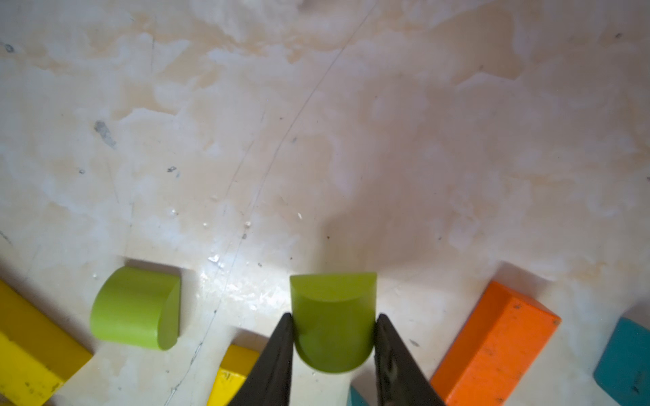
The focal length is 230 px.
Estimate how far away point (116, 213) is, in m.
0.110
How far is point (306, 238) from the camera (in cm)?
11.5
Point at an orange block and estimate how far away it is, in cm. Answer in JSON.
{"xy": [493, 345], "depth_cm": 11.3}
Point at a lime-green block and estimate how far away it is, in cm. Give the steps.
Location: (333, 296)
Edges: (295, 325), (374, 322)
Size in pixels = sqrt((374 - 295)^2 + (325 - 322)^2) = 79 px
Actual size: about 3.2 cm
Distance from the camera = focal length * actual size / size in pixels = 230 * 3.2 / 79 = 9.3 cm
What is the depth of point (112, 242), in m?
0.112
